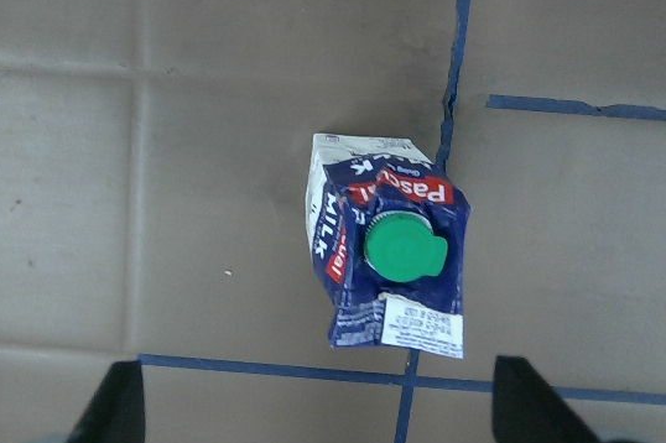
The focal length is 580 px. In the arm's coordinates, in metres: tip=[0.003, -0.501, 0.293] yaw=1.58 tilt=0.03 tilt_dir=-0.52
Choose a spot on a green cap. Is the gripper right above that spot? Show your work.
Green cap: pixel (402, 250)
Going straight down, the gripper lands at: (296, 192)
Gap right in the picture ≈ 0.045 m
Gap up in the picture ≈ 0.007 m (measured parallel to the ground, though from here the point appears below the landing spot)
Picture right, in the arm's axes = (cos(yaw), sin(yaw)) = (cos(1.58), sin(1.58)) = (-0.009, 1.000)
Picture up, in the arm's axes = (-sin(yaw), cos(yaw)) = (-1.000, -0.009)
Move = gap right × picture right + gap up × picture up = 0.045 × (-0.009, 1.000) + 0.007 × (-1.000, -0.009) = (-0.007, 0.045) m
Target = tip + move = (0.003, -0.501) + (-0.007, 0.045) = (-0.004, -0.456) m
Distance to move = √((-0.007)² + 0.045²) = 0.046 m
Lined up (within 0.02 m)? 0.046 ≥ 0.02, so no
